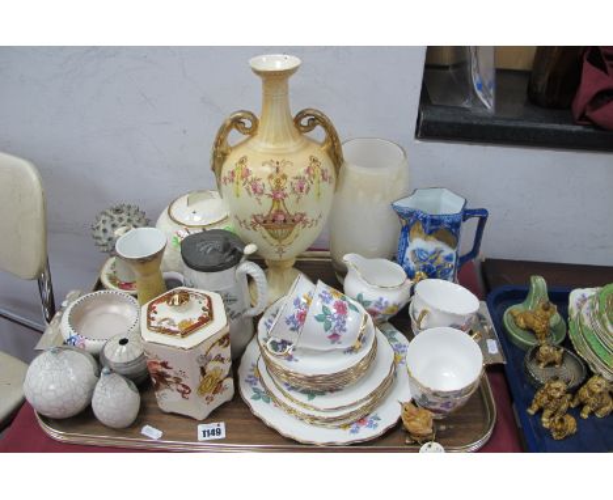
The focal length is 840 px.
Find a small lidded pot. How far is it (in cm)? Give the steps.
Pixel: (187, 351)
Endpoints: (178, 288), (198, 419)
Apparent span = √((198 − 178)² + (419 − 288)²) = 133 px
True span ≈ 17.3 cm
Depth = focal length × true span ÷ apparent span = 840 × 17.3 ÷ 133 = 109.3 cm
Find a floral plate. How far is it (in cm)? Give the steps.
Pixel: (324, 433)
Endpoints: (245, 402), (409, 399)
Apparent span = √((409 − 245)² + (402 − 399)²) = 164 px
True span ≈ 22.2 cm
Depth = focal length × true span ÷ apparent span = 840 × 22.2 ÷ 164 = 113.7 cm
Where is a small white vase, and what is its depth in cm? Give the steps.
Pixel: (367, 200)
Endpoints: (341, 280), (380, 139)
Apparent span = √((380 − 341)² + (280 − 139)²) = 146 px
True span ≈ 22.8 cm
Depth = focal length × true span ÷ apparent span = 840 × 22.8 ÷ 146 = 131.2 cm
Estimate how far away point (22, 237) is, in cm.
138.8
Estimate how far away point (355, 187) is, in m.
1.269
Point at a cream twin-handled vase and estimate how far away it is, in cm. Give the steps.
Pixel: (277, 173)
Endpoints: (274, 55), (279, 296)
Apparent span = √((279 − 274)² + (296 − 55)²) = 241 px
True span ≈ 34.2 cm
Depth = focal length × true span ÷ apparent span = 840 × 34.2 ÷ 241 = 119.2 cm
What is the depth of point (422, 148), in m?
1.458
